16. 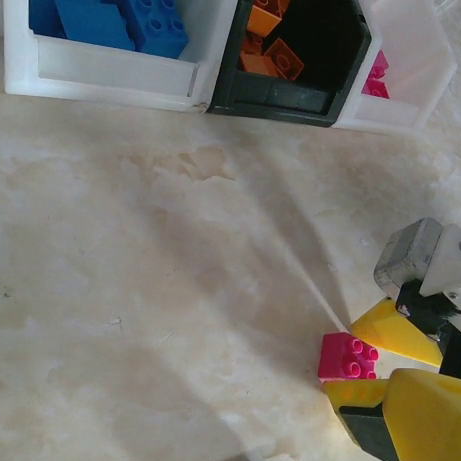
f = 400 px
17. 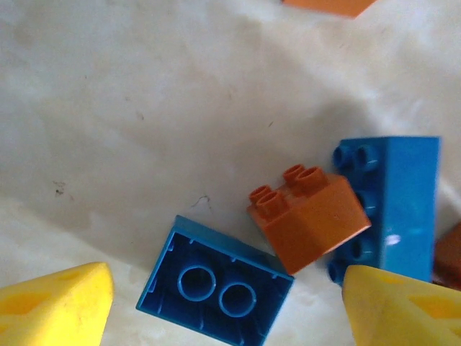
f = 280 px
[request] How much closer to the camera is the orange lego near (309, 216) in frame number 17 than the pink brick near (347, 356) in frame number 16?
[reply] 16.9 centimetres
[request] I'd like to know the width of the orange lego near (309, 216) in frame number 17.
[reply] 3.2 centimetres
